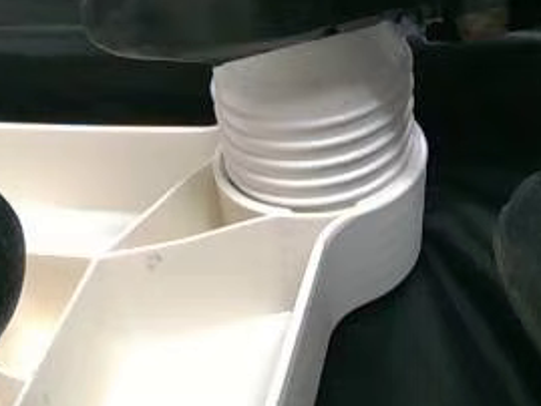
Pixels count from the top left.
**Can you tell how far the spot at pixel column 344, row 370 is from the camera, in centimeters? Format: JSON**
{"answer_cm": 20}

**Of the two, the spot at pixel column 163, row 5 and the spot at pixel column 210, row 368, which one is farther back? Format: JSON**
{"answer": "spot at pixel column 210, row 368"}

**Quick sanity check: the spot at pixel column 318, row 204 more than 16 centimetres out from the camera? Format: JSON**
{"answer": true}

**What's the camera depth reading for the spot at pixel column 395, row 216, in centimeters? Format: JSON**
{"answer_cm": 21}

**Next, the distance between the spot at pixel column 318, row 204 and the spot at pixel column 395, row 216. [centimeters] Format: JSON**
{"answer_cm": 2}

